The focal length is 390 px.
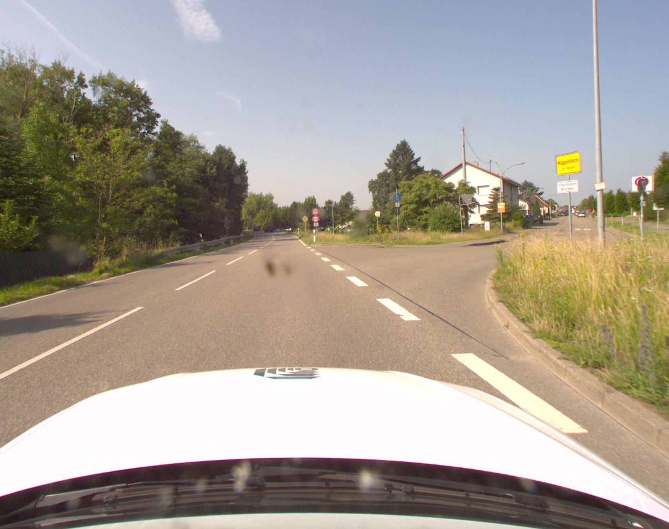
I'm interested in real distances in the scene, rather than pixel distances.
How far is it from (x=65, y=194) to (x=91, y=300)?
13716mm

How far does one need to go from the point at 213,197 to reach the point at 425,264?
148 ft

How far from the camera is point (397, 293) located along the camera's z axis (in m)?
8.06

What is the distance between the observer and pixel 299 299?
749 centimetres

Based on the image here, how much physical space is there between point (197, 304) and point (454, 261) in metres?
8.76

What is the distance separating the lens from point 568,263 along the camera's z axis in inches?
239

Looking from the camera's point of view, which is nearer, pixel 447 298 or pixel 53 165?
pixel 447 298

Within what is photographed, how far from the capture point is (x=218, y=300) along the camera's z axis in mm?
7679

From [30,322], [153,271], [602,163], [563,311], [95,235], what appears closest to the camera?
[563,311]

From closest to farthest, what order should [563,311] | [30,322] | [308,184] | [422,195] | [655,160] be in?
[563,311] → [30,322] → [655,160] → [308,184] → [422,195]

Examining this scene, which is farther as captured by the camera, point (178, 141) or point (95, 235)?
point (178, 141)

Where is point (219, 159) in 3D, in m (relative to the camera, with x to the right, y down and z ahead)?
(-20.57, -18.32, 66.37)

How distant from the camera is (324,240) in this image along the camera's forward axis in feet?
92.9

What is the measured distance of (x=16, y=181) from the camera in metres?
13.6

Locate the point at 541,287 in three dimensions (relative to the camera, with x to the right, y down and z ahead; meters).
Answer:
(2.88, 0.29, 6.13)

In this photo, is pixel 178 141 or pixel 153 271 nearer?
pixel 153 271

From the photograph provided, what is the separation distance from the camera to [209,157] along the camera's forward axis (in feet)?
207

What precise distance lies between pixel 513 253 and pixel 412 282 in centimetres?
222

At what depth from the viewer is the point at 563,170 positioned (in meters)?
13.2

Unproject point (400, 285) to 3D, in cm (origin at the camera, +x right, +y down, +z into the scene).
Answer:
(136, 41, 889)

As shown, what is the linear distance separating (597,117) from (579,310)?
9.10 meters

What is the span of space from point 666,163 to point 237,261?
78.8ft

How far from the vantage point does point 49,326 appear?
5.90 metres
